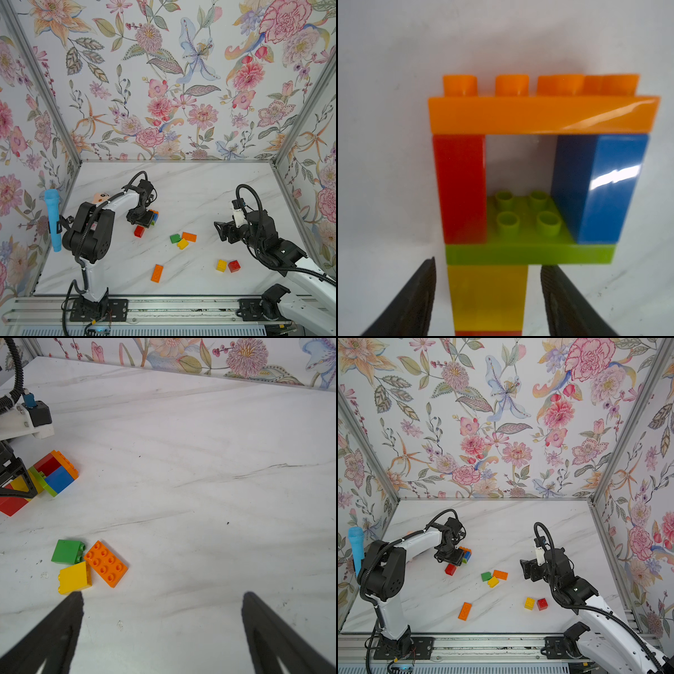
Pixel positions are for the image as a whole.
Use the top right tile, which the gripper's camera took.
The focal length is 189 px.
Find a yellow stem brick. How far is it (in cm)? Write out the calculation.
Location: (486, 293)
Opposite edges: (451, 300), (525, 300)
Apparent size = 525 - 451 = 74 px
True size ~ 3.1 cm
Depth = focal length * true size / apparent size = 189 * 3.1 / 74 = 7.9 cm
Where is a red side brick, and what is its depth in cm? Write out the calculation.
Location: (460, 189)
Opposite edges: (458, 134), (460, 244)
Apparent size = sqrt((460 - 458)**2 + (244 - 134)**2) = 110 px
True size ~ 3.7 cm
Depth = focal length * true size / apparent size = 189 * 3.7 / 110 = 6.4 cm
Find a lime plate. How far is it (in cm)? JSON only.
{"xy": [528, 254], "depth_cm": 6.9}
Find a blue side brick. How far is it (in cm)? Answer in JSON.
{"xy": [607, 189], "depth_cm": 6.1}
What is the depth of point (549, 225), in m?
0.069
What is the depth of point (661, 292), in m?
0.123
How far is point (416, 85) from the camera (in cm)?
7.8
